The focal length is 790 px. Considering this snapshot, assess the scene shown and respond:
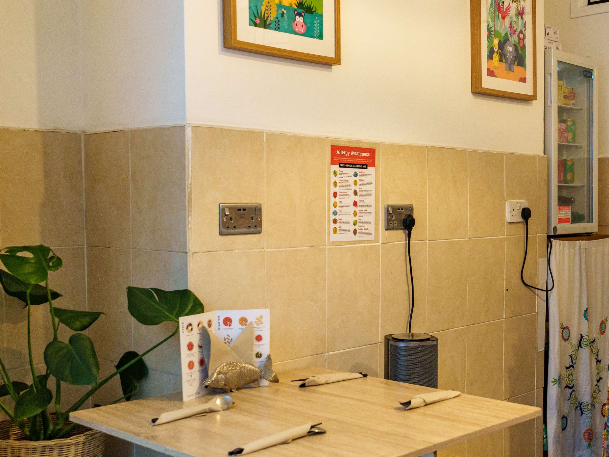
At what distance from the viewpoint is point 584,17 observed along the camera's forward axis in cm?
394

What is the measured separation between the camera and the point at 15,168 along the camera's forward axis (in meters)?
2.47

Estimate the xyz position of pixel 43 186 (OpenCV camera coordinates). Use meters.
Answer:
(-0.78, -0.12, 2.53)

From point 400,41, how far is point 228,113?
0.79 meters

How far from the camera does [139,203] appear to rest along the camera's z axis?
2.38 m

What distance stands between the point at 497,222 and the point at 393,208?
642mm

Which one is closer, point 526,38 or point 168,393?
point 168,393

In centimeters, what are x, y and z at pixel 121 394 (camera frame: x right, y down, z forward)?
(-55, 51, 250)

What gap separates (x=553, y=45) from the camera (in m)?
3.80

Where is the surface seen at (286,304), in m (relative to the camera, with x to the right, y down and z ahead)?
(-0.05, 0.23, 2.44)

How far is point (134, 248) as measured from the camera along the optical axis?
7.91ft

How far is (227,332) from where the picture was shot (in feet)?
6.95

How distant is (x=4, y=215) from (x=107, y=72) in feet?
1.71

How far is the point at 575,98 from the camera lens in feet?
12.2

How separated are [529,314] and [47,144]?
203 centimetres

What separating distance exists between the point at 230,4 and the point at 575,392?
2356 mm

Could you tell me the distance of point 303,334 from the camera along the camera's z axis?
2.48m

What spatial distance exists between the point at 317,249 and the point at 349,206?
0.19 m

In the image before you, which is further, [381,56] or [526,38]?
[526,38]

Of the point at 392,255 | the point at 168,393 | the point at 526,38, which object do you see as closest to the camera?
the point at 168,393

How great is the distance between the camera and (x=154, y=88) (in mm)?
2316

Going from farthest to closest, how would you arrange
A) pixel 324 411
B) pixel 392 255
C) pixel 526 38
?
pixel 526 38 → pixel 392 255 → pixel 324 411
